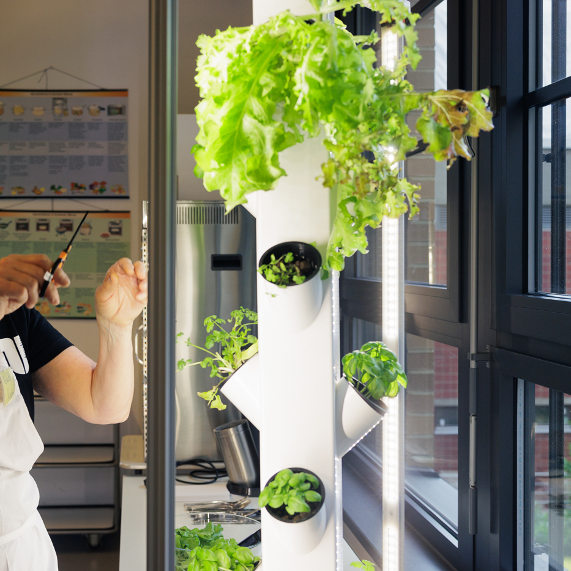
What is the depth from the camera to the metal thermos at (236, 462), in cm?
178.6
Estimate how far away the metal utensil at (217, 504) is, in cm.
175.5
